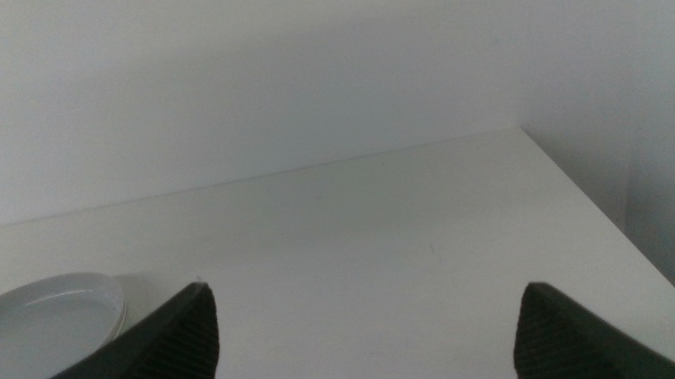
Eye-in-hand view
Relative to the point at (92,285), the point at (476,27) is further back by 113 millimeters.
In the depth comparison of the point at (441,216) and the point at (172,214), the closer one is the point at (441,216).
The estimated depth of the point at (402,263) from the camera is 429 millimeters.
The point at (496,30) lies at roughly 583 millimeters from the camera.
